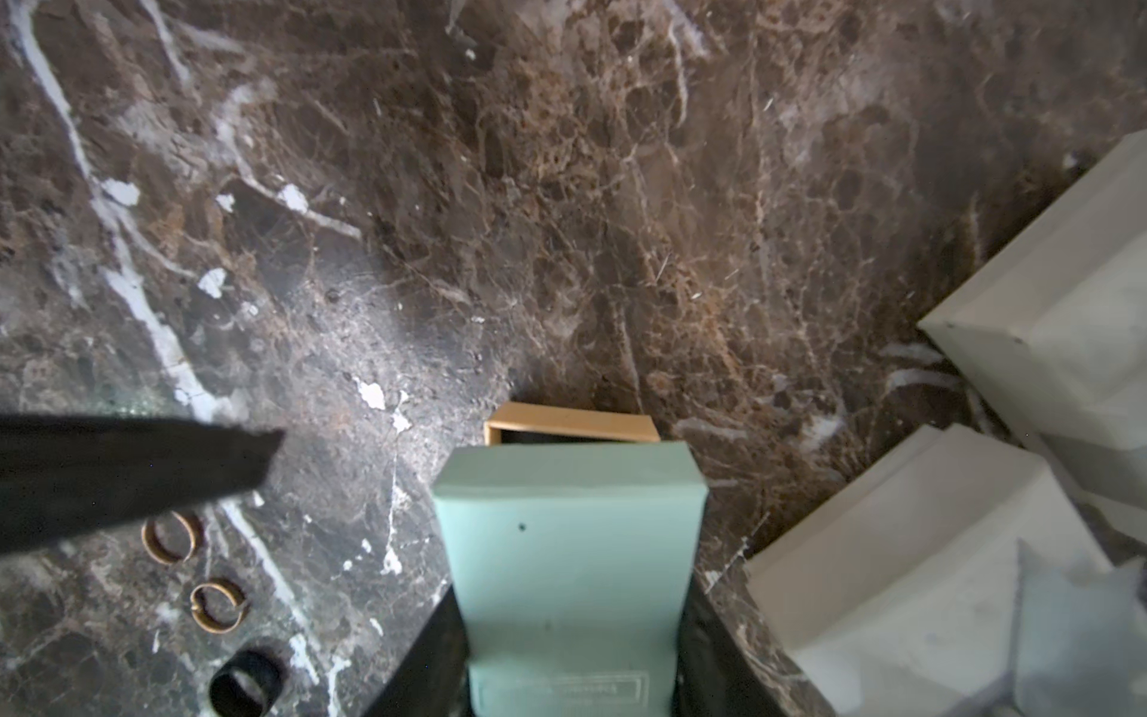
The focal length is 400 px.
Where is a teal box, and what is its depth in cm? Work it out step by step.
Location: (571, 524)
Edge pixels: (453, 581), (690, 579)
Size in pixels = √((690 − 453)² + (581 − 579)²) = 237 px
Actual size ≈ 4.4 cm
Depth = focal length × actual size ÷ size in pixels = 400 × 4.4 ÷ 237 = 7.4 cm
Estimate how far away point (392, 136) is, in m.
0.125
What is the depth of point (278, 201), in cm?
12.9
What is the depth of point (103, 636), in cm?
15.4
